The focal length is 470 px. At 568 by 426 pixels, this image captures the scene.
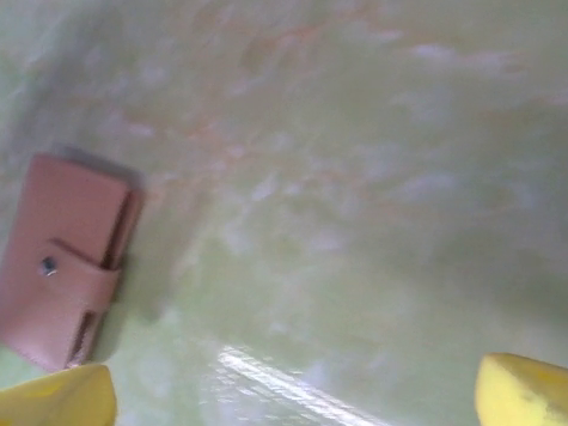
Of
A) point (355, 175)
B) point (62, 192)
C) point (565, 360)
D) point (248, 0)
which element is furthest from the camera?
point (62, 192)

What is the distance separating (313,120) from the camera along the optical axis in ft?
0.682

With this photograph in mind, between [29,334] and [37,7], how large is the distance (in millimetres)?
206

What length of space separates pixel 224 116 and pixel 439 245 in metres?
0.118

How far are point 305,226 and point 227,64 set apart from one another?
9.2 centimetres

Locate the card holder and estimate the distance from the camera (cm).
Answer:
(61, 259), 24.1 cm

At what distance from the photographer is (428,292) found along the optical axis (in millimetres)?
181

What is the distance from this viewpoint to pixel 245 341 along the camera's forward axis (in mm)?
213

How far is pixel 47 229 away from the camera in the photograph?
252mm

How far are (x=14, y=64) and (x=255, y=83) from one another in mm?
186

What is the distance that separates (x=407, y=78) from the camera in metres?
0.192

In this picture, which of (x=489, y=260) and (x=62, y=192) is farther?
(x=62, y=192)

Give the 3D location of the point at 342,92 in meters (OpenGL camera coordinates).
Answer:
(0.026, 0.053, -0.203)

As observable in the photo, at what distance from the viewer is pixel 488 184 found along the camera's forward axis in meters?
0.175

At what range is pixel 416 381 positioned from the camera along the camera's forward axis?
0.180 meters

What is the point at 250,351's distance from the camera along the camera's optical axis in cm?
21.2

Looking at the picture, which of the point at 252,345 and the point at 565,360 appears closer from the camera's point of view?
the point at 565,360

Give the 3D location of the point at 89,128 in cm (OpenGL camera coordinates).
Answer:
(-11.3, 4.9, -26.7)
